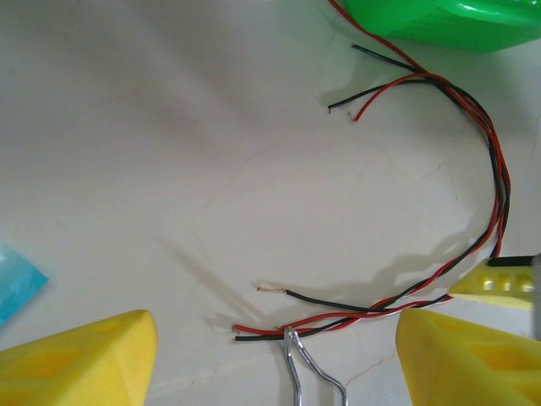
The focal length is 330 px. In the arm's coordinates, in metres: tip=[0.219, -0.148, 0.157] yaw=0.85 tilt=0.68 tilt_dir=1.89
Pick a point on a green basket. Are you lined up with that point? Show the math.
Green basket: at (513, 25)
Spot straight below the gripper: (195, 279)
Gap right in the image ≈ 0.202 m
Gap up in the image ≈ 0.173 m
Image right, in the arm's axes = (cos(yaw), sin(yaw)) = (cos(0.85), sin(0.85)) = (0.660, 0.751)
Image up, in the arm's axes = (-sin(yaw), cos(yaw)) = (-0.751, 0.660)
Move = gap right · image right + gap up · image up = 0.202 · (0.660, 0.751) + 0.173 · (-0.751, 0.660) = (0.003, 0.266) m
Goal = tip + move = (0.219, -0.148) + (0.003, 0.266) = (0.222, 0.118) m
Distance to move = √(0.003² + 0.266²) = 0.266 m
Lined up (within 0.02 m)? 0.266 ≥ 0.02, so no
